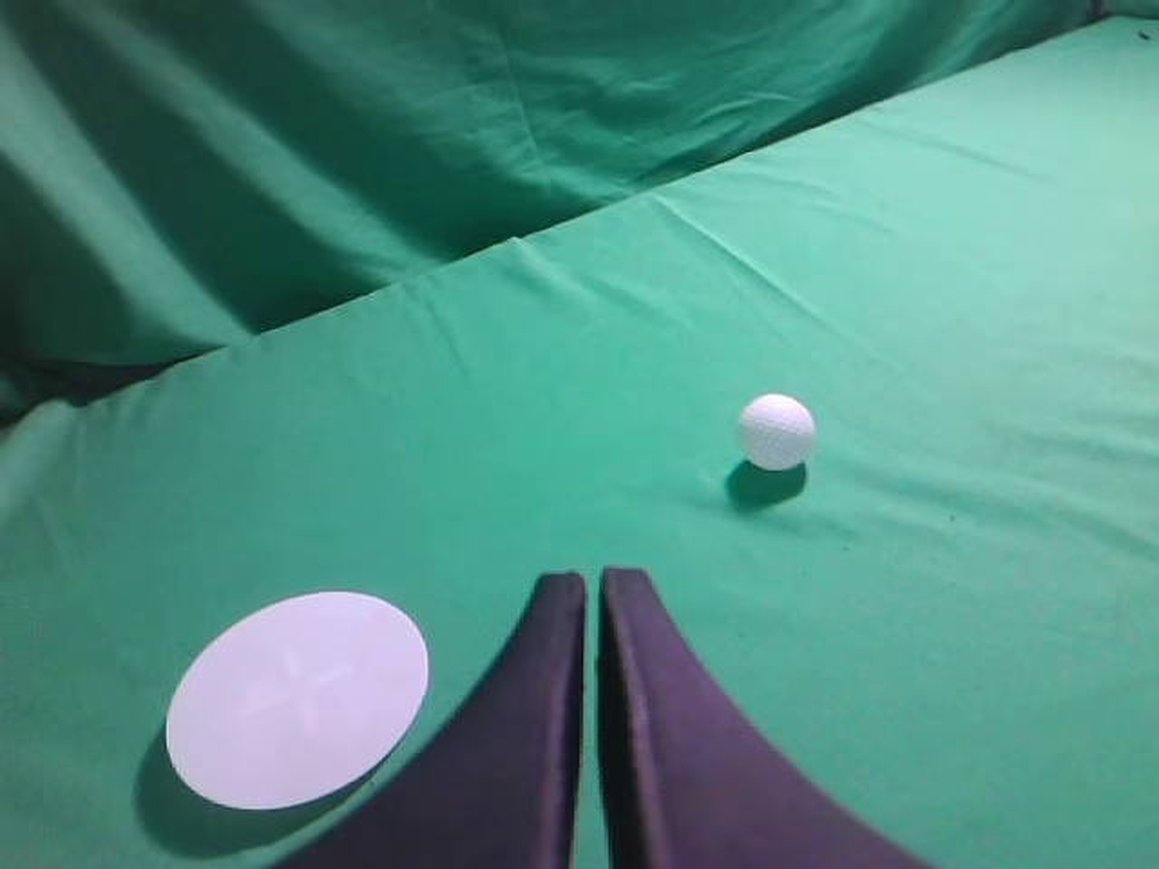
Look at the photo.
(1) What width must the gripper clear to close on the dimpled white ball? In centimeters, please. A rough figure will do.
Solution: 4cm
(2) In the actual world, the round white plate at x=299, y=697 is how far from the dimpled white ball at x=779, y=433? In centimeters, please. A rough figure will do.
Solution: 26cm
